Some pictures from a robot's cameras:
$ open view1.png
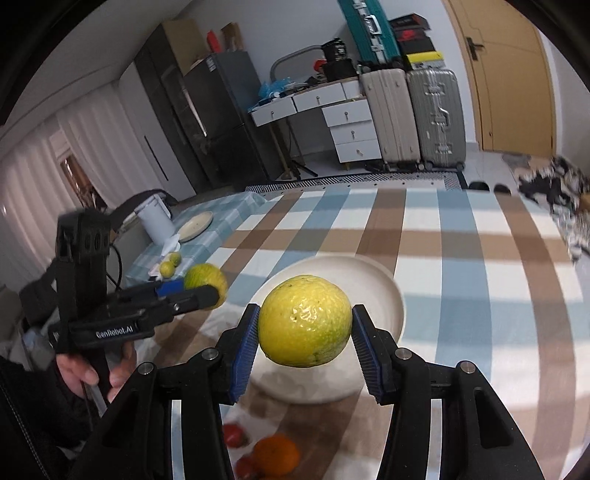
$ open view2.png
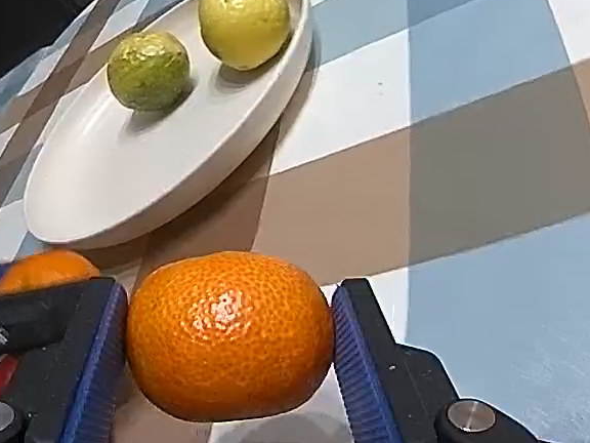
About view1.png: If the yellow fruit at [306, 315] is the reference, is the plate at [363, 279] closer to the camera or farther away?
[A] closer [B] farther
B

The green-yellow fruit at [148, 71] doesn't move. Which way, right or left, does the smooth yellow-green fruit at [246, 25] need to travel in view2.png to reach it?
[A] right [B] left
B

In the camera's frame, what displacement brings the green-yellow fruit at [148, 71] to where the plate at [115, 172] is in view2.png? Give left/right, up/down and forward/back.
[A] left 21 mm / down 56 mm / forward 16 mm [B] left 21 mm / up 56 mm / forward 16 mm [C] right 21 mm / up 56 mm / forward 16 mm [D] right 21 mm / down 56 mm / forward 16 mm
A

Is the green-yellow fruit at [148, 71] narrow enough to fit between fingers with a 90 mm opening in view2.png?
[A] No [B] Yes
B

